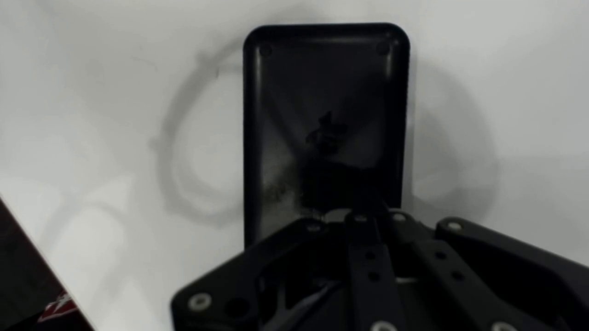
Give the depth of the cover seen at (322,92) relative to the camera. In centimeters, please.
roughly 16.5 cm
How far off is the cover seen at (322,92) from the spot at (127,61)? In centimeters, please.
roughly 11.3 cm
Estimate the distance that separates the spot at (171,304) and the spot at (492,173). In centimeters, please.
roughly 16.1 cm
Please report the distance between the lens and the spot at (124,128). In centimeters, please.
roughly 19.8 cm
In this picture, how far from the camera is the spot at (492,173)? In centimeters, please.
roughly 17.3 cm
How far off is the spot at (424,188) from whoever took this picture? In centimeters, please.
roughly 18.0 cm
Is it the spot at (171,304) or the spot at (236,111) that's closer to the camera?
the spot at (171,304)
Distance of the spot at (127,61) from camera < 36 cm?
yes
